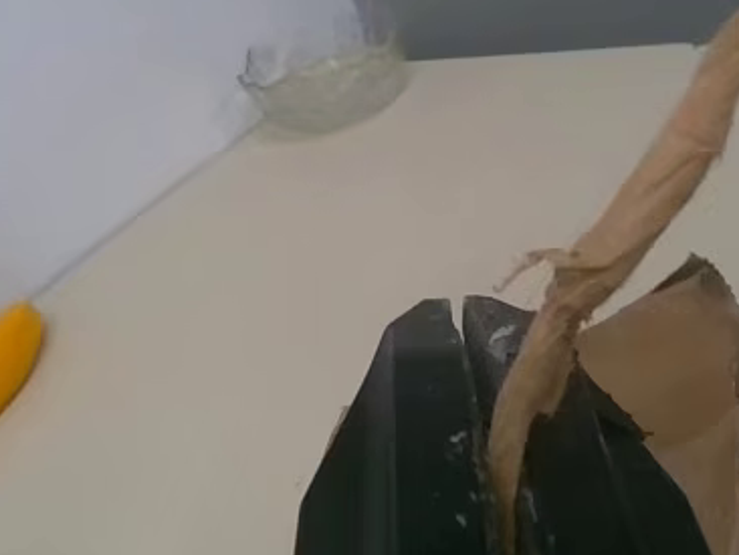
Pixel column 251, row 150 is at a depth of 78.9 centimetres.
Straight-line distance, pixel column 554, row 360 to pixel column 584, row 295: 0.6 centimetres.
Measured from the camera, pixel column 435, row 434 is 6.5 centimetres away.
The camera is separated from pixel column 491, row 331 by 7.5 centimetres.
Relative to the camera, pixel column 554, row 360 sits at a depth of 6.8 centimetres.
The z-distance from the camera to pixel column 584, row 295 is 6.8 centimetres.
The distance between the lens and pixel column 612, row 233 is 6.8 centimetres.
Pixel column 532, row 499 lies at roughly 6.0 centimetres from the camera.
